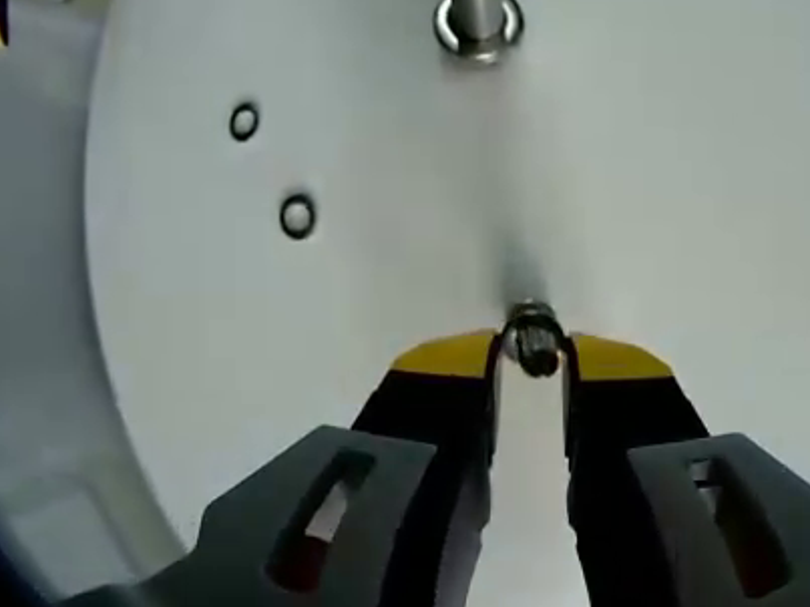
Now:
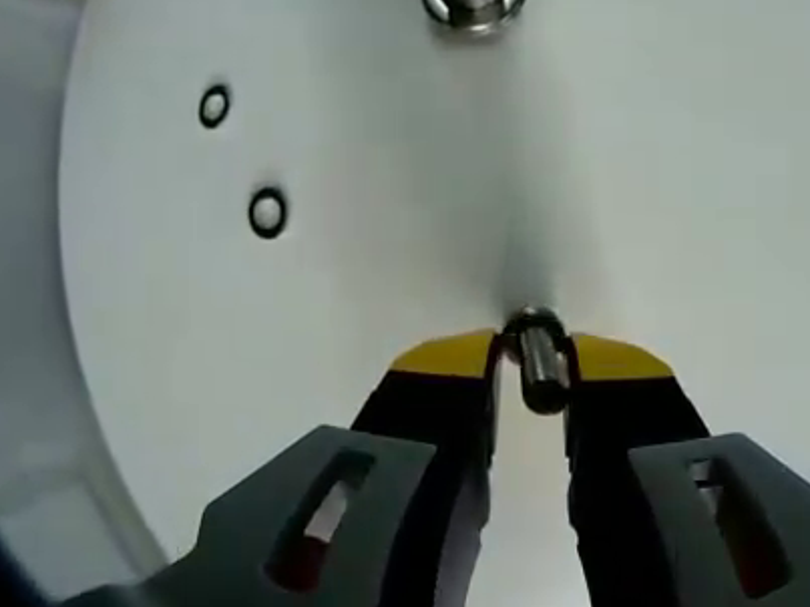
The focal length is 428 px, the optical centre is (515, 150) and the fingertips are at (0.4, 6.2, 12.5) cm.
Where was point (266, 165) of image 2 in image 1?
[295, 174]
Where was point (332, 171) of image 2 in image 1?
[352, 183]
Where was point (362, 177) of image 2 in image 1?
[381, 187]
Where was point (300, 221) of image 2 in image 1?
[326, 226]
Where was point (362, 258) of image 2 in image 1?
[381, 260]
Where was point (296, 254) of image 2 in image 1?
[321, 257]
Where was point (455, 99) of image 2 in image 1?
[462, 119]
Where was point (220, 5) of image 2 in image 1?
[242, 25]
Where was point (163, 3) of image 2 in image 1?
[186, 21]
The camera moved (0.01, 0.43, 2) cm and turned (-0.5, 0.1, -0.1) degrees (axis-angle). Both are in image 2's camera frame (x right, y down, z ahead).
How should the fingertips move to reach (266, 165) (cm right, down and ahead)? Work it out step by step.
In image 1: (295, 174)
Lens distortion: too large to triangulate
Depth ~ 14.3 cm
Right of the camera ~ -9.5 cm
Down from the camera ~ 0.6 cm
Offset = (right, down, depth) - fingertips = (-9.5, 0.6, 14.3) - (0.4, 6.2, 12.5) = (-9.9, -5.6, 1.8) cm
Between the fingers? no
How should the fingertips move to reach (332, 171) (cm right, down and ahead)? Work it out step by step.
In image 1: (352, 183)
Lens distortion: too large to triangulate
Depth ~ 14.3 cm
Right of the camera ~ -6.5 cm
Down from the camera ~ 0.8 cm
Offset = (right, down, depth) - fingertips = (-6.5, 0.8, 14.3) - (0.4, 6.2, 12.5) = (-6.9, -5.4, 1.8) cm
Between the fingers? no
